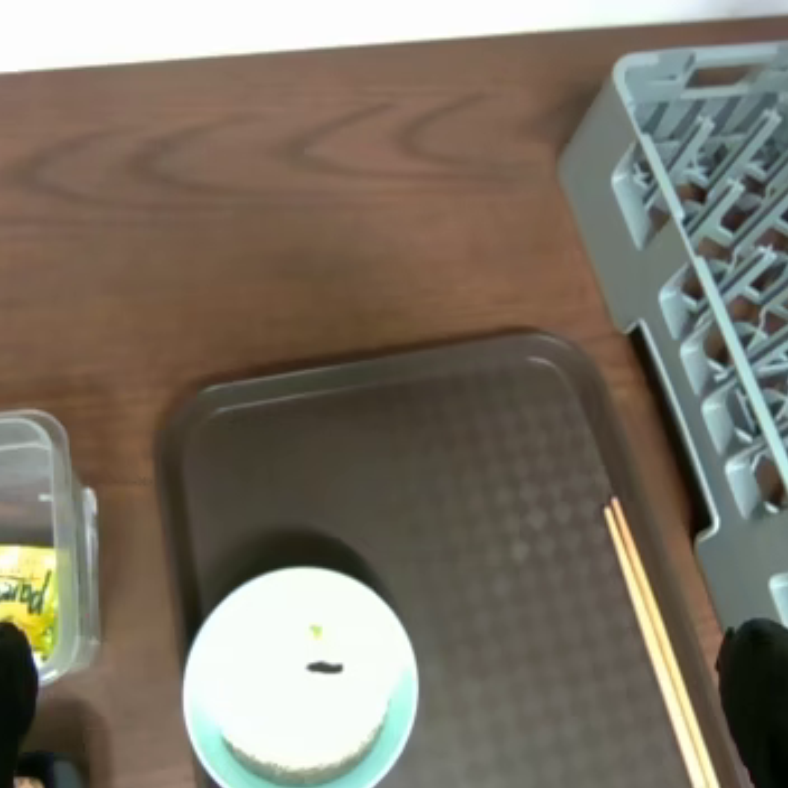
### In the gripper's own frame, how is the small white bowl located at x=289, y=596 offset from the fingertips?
It's 0.051 meters left, 0.202 meters down and 0.245 meters forward.

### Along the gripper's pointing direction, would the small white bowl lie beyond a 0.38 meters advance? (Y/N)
N

